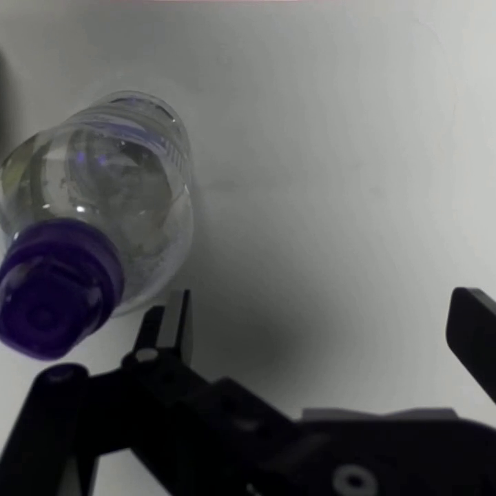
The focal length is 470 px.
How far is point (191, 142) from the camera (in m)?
0.347
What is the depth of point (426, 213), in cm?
38.7
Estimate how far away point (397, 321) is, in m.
0.423
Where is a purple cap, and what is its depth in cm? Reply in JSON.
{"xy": [61, 276], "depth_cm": 11.5}
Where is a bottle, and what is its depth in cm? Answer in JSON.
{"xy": [91, 202], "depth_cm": 14.9}
